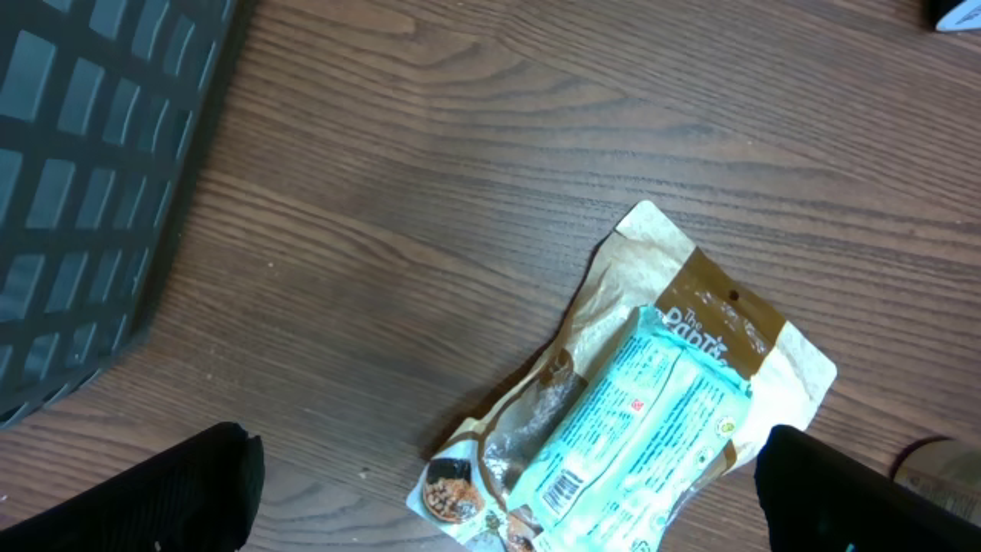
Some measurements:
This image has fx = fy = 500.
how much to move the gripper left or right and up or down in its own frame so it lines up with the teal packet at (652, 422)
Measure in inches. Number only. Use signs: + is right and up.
[3.2, -4.1]

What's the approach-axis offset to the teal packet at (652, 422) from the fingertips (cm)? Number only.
12.3

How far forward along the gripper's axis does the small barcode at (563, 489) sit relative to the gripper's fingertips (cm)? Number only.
11.1

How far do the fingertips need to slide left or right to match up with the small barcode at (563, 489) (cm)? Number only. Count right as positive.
3.7

